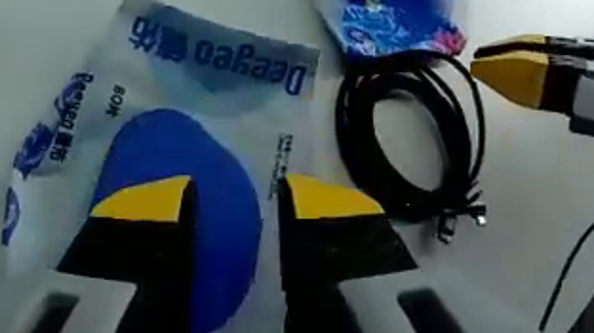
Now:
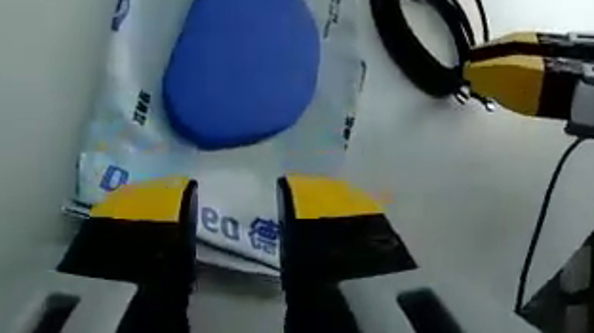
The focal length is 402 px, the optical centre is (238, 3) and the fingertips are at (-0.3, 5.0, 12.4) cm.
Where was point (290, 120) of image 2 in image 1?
[223, 314]
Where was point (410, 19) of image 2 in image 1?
[385, 142]
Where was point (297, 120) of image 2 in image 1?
[234, 309]
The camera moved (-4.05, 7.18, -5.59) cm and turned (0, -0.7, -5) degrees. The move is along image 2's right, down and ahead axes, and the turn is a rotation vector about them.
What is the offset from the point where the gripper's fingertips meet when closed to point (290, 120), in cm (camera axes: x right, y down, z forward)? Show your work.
In image 1: (223, 314)
Lens distortion: too large to triangulate
Depth: about 18.3 cm
Right of the camera: about 2.5 cm
Down from the camera: about 5.6 cm
Offset = (right, down, depth) - fingertips = (2.5, 5.6, 18.3) - (-0.3, 5.0, 12.4) = (2.8, 0.6, 5.9) cm
Would closing now pinch that exact spot? no
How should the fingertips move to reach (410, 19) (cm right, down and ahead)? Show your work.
In image 1: (385, 142)
Lens distortion: large, but it mostly cancels out here
With the camera's turn undone = (385, 142) rotated by (0, 0.7, 5) degrees = (378, 155)
Disparity in y = 155 - 19 = 136 px
Pixels from centre = 155 - 3 = 152 px
Depth = (focal length * move down - pixels from centre * move ahead) / disparity = (402 * 7.18 - 152 * (-5.59)) / 136 = (2886.36 - (-849.68)) / 136 = 3736.04 / 136 = 27.5 cm
Right of the camera: about 12.6 cm
Down from the camera: about 1.2 cm
Offset = (right, down, depth) - fingertips = (12.6, 1.2, 27.5) - (-0.3, 5.0, 12.4) = (12.9, -3.8, 15.1) cm
Would closing now pinch that exact spot? no
